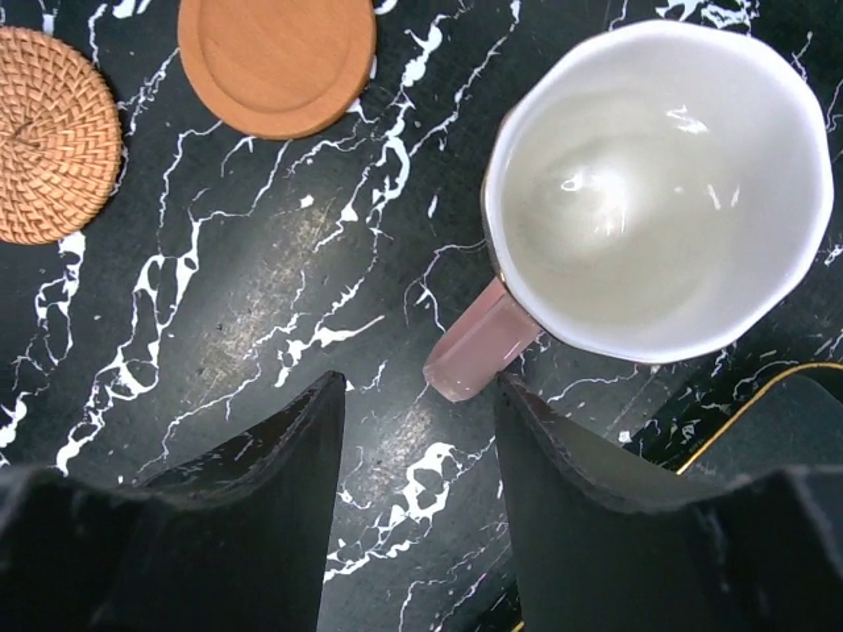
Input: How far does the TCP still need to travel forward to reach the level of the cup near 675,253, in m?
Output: Roughly 0.03 m.
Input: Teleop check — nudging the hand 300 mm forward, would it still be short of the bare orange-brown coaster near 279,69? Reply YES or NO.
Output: NO.
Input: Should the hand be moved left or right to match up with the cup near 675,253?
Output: For the cup near 675,253, it's right.
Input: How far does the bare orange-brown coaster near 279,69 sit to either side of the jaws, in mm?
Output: 64 mm to the left to line up with the bare orange-brown coaster near 279,69.
